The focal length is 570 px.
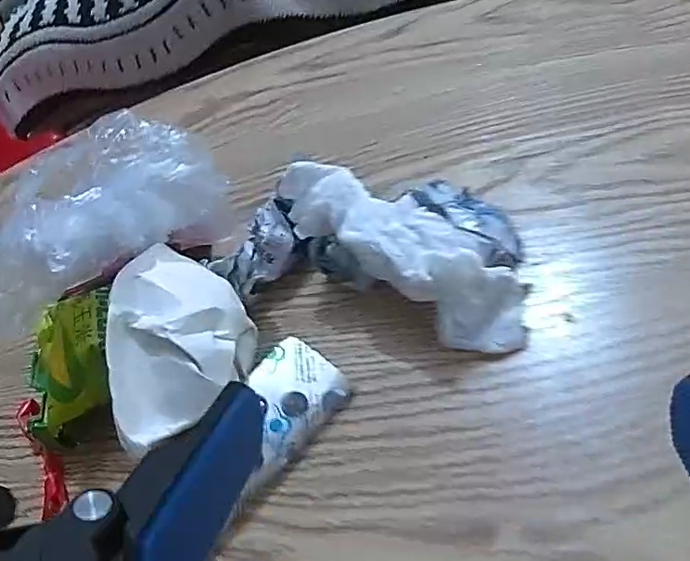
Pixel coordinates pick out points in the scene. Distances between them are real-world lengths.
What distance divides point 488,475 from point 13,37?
108.4cm

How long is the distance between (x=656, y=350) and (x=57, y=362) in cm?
27.1

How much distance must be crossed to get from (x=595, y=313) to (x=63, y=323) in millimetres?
250

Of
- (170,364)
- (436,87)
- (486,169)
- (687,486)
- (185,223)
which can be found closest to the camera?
(687,486)

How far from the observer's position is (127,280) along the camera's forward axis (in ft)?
0.746

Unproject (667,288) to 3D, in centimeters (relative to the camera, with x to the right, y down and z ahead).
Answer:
(13.2, 0.5, 20.9)

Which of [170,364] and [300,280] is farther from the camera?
[300,280]

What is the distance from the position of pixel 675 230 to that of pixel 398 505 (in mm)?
168

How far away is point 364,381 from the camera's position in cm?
24.3

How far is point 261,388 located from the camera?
0.765 feet

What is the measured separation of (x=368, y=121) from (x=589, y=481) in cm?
24.5

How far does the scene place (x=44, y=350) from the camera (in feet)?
0.860

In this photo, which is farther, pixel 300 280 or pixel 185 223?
pixel 300 280

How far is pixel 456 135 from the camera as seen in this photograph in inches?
12.07

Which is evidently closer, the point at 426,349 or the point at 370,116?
the point at 426,349

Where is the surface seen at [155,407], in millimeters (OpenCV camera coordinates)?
(-78, 51, 219)

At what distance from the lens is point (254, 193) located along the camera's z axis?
1.126 ft

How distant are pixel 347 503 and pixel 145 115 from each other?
38.2cm

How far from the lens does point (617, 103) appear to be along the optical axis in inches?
10.84

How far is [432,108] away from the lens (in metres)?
0.328

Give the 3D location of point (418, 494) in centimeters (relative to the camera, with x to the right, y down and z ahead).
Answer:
(2.5, 8.2, 20.6)

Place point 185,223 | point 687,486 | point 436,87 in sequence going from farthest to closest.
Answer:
point 436,87, point 185,223, point 687,486

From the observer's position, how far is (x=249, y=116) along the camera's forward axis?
0.397 meters
